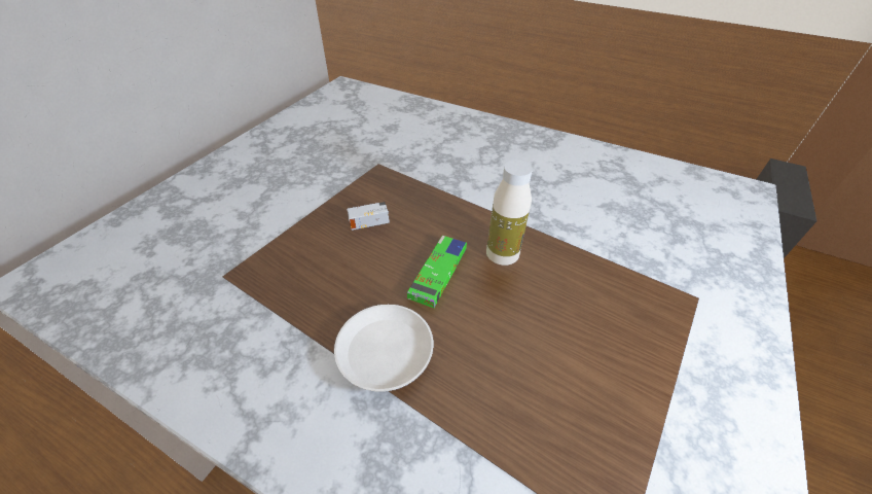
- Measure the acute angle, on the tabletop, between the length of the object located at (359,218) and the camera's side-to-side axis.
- 17°
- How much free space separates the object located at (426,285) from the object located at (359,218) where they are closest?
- 0.082 meters
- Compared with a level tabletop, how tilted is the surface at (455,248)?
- 1°
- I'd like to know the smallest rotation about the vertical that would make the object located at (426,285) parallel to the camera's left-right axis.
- 66°
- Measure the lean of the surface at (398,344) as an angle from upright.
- 90°
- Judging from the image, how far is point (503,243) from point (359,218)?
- 0.195 meters
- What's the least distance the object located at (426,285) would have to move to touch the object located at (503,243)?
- 0.026 meters
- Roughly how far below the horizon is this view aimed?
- 45°
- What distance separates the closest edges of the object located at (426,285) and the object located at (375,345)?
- 0.022 meters
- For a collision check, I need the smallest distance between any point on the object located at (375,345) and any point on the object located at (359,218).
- 0.146 meters
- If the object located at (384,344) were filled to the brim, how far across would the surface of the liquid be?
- 0.096 meters
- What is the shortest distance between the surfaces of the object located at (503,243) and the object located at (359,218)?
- 0.140 meters
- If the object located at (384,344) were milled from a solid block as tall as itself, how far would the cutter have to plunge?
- 0.012 meters
